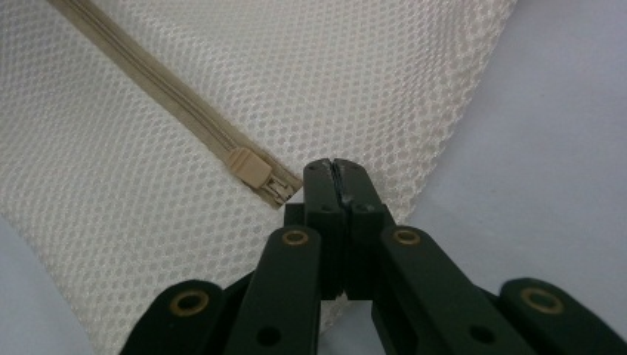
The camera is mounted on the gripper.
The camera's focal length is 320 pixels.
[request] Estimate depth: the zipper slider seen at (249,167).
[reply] Depth: 9.8 cm.
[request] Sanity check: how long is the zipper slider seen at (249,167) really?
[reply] I'd guess 2.3 cm.
